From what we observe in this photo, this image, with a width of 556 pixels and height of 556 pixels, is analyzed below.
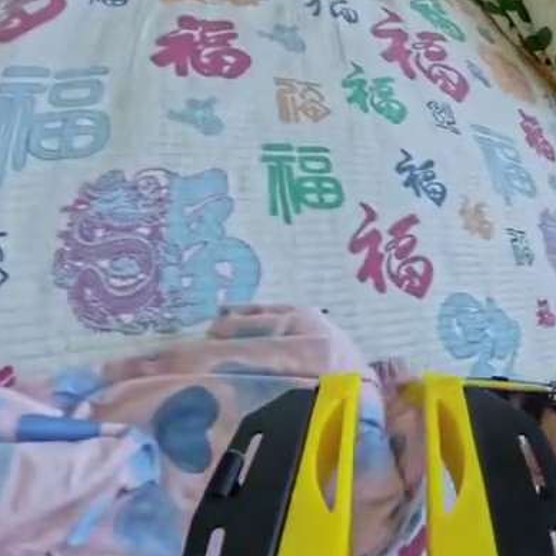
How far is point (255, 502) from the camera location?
75 mm

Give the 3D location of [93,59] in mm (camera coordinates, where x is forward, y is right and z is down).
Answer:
(377, -199, -227)

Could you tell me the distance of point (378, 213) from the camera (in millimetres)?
401

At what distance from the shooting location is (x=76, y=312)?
286 mm

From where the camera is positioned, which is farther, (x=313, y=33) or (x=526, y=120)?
(x=526, y=120)

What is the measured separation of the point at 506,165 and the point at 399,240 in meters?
0.287

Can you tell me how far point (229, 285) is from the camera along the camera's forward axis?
327 mm

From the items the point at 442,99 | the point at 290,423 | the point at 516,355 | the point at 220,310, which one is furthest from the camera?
the point at 442,99

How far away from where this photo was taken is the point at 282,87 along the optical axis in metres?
0.432

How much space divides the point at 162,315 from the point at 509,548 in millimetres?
283

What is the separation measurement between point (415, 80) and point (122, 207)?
1.394ft

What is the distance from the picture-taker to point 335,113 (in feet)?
1.441

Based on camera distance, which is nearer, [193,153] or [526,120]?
[193,153]

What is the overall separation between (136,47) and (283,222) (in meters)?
0.259

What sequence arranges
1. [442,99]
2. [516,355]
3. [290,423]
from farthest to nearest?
[442,99] → [516,355] → [290,423]

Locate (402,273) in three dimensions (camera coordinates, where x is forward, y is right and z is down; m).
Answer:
(0.385, 0.121, -0.006)

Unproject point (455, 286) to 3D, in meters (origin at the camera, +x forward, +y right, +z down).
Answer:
(0.402, 0.188, 0.005)

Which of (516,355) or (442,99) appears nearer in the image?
(516,355)

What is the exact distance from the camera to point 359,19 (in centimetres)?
54.0

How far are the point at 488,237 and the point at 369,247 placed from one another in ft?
0.601

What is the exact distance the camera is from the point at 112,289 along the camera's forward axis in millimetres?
300

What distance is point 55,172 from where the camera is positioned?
0.321 meters

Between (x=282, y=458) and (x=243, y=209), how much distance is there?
11.57 inches
